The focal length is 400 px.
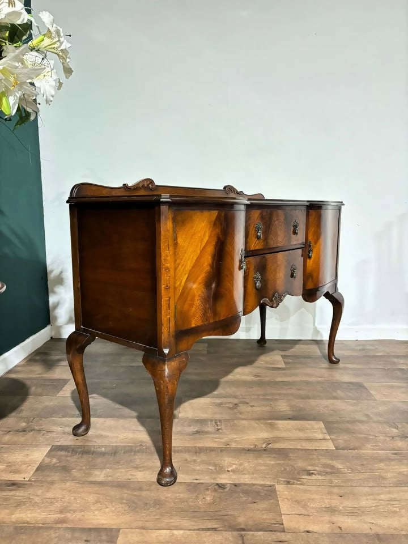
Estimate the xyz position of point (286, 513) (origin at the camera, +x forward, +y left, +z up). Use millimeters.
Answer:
(1143, -236, -690)

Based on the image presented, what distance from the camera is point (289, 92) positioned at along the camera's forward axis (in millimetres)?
2500

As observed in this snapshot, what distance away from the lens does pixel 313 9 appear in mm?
2426

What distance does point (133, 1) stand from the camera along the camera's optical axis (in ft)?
7.89

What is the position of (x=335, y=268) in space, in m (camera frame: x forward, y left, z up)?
(2.20, -0.72, 0.02)

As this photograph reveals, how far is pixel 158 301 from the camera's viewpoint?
118cm

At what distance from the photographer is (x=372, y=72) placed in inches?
97.3

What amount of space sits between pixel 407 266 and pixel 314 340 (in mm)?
785

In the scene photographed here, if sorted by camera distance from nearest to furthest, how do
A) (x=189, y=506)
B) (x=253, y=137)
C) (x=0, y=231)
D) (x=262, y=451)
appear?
1. (x=189, y=506)
2. (x=262, y=451)
3. (x=0, y=231)
4. (x=253, y=137)

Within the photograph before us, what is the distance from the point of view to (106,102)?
2.49 metres

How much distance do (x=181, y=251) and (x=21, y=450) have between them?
0.94 m

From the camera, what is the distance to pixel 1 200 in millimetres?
2111

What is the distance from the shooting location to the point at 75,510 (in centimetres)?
115

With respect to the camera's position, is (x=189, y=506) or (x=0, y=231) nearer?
(x=189, y=506)

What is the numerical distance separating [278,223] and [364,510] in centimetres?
105

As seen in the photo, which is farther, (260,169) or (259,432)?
(260,169)

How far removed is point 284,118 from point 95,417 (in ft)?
6.68

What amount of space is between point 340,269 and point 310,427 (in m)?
1.33

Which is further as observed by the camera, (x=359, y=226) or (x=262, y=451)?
(x=359, y=226)

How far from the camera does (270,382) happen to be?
2012mm

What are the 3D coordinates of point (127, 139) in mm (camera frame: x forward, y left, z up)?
(2523, 482, 839)

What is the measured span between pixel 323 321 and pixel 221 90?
5.39 ft

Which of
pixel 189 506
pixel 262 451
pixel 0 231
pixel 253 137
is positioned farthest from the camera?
pixel 253 137
